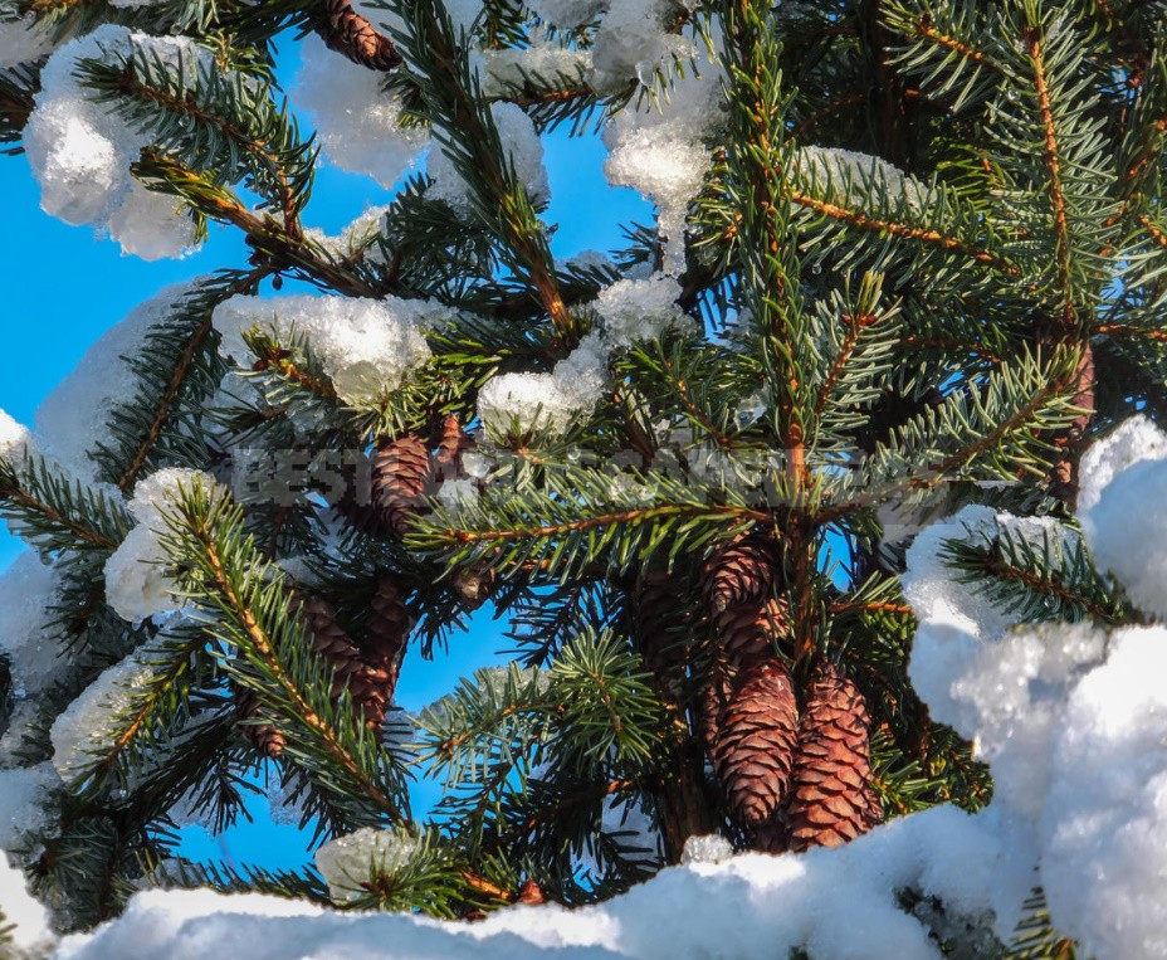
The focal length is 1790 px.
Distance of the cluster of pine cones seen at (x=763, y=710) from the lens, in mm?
716 mm

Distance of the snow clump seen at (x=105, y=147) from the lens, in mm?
803 mm

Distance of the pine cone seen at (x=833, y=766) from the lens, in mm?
710 mm

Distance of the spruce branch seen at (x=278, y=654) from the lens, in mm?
695 mm

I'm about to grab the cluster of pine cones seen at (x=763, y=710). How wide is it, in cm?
6 cm

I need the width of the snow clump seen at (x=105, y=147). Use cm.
9 cm

